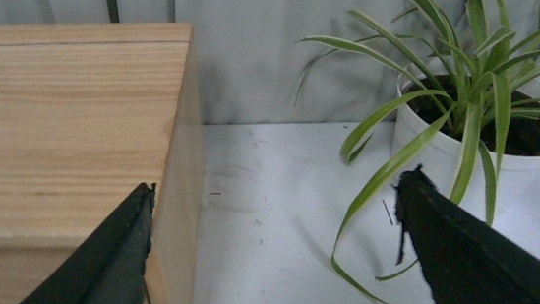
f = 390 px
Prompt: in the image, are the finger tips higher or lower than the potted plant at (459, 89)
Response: In the image, the finger tips appear lower than the potted plant at (459, 89).

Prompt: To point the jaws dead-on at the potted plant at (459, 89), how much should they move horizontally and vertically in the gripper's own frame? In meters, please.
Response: Move 0.243 m to the right and 0.132 m down.

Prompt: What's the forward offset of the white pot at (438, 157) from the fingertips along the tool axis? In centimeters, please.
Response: The white pot at (438, 157): 25.0 cm.

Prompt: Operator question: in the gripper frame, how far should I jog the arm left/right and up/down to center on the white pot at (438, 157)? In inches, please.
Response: To center the white pot at (438, 157) on the tool axis, the gripper moves 8.5 in to the right and 7.5 in down.

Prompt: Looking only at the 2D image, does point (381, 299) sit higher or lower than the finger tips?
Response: Point (381, 299) is lower in the 2D image.

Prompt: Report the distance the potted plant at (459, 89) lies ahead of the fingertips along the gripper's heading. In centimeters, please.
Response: Roughly 29.3 cm.

